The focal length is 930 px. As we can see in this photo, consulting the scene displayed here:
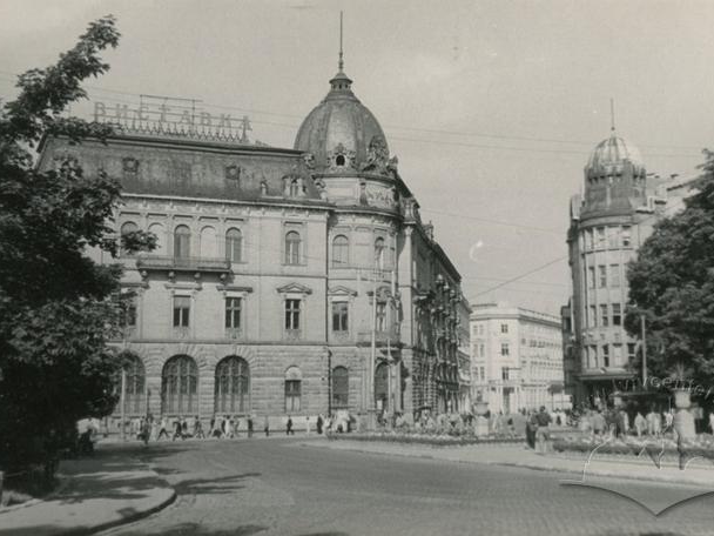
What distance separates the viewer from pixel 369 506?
16452mm

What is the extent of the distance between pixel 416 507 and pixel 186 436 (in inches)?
1530

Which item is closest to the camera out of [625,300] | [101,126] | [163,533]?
[163,533]

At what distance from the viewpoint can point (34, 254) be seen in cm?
1802

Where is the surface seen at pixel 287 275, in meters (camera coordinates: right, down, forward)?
(-4.54, 0.50, 60.28)

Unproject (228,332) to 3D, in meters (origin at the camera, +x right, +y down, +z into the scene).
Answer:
(-8.19, 4.08, 59.12)

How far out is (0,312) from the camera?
17120 mm

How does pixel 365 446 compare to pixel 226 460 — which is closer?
pixel 226 460

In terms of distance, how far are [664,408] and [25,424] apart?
128 ft

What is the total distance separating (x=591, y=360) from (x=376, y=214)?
66.8 feet

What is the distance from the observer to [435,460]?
30.6 m

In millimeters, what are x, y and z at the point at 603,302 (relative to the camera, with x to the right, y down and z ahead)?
(18298, 2576, 68823)

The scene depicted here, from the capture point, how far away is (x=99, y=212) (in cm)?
1881

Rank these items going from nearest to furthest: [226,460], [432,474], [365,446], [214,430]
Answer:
[432,474] → [226,460] → [365,446] → [214,430]

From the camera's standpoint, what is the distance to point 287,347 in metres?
59.9

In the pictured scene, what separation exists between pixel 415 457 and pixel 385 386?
29655 millimetres

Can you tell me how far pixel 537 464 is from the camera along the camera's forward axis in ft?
85.4

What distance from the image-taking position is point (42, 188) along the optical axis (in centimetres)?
1838

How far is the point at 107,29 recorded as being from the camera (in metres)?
18.3

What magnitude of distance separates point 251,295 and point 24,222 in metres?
42.1

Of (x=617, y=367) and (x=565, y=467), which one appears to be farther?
(x=617, y=367)

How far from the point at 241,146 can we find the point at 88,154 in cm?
968

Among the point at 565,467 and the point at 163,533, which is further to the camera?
the point at 565,467
